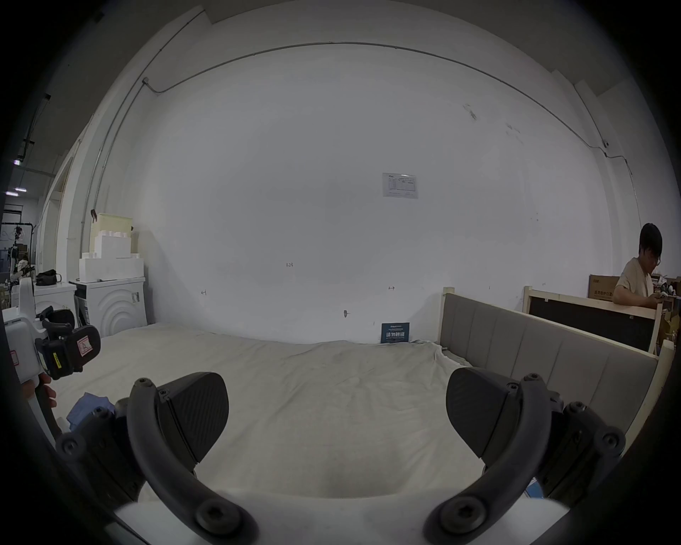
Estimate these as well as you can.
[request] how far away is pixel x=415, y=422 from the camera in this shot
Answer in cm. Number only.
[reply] 45.6
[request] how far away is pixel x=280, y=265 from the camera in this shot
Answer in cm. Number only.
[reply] 117.7
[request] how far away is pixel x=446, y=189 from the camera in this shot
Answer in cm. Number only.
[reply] 115.1
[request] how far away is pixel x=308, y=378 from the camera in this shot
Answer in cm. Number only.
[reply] 73.3
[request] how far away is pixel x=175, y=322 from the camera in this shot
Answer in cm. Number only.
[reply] 118.6
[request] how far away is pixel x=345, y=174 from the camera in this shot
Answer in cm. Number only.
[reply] 115.3
